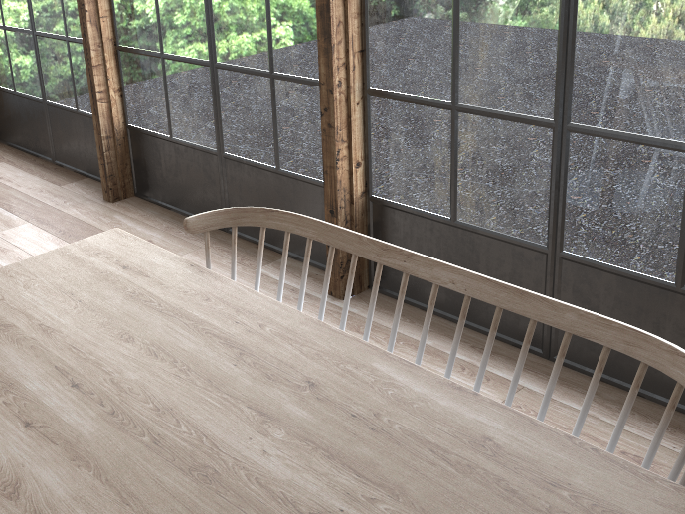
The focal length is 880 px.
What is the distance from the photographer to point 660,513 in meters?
1.34

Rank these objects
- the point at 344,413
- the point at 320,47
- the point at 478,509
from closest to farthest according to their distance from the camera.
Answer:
the point at 478,509 < the point at 344,413 < the point at 320,47

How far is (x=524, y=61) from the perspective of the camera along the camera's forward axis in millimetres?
2824

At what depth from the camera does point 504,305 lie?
73.9 inches

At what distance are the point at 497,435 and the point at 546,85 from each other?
158cm

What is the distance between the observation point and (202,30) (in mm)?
3924

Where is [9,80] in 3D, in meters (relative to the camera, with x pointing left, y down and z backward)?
(2.19, -1.16, -5.53)

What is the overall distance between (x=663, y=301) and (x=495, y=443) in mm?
1483

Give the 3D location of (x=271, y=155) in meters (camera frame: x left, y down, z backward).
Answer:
(0.31, -0.45, -3.86)

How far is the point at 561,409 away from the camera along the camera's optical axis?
2.89 m

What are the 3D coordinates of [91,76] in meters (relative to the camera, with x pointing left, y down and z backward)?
(1.32, -0.95, -4.46)

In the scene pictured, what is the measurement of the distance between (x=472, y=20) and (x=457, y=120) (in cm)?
35

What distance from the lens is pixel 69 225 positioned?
4.46m

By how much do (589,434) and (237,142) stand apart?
204 centimetres

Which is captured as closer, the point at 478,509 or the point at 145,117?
the point at 478,509

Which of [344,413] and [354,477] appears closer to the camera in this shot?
[354,477]

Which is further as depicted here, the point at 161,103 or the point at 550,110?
the point at 161,103

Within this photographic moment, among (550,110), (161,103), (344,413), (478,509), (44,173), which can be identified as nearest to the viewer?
(478,509)

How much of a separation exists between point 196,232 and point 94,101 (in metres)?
2.53

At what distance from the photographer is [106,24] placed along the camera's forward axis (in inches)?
173

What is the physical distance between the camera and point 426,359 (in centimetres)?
318

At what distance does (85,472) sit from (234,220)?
103cm

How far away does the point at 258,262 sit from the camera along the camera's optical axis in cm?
235
